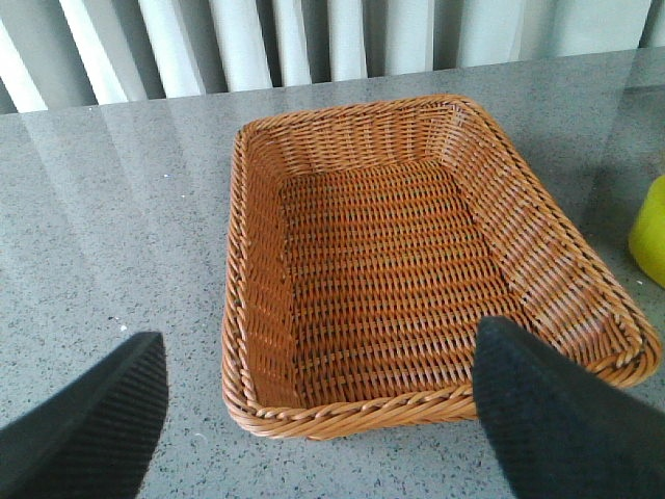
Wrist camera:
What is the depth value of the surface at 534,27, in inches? 27.8
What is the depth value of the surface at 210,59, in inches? 27.6
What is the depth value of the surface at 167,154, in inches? 23.2
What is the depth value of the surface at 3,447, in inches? 2.6
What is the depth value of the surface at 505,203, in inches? 16.3
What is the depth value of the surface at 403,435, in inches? 12.5
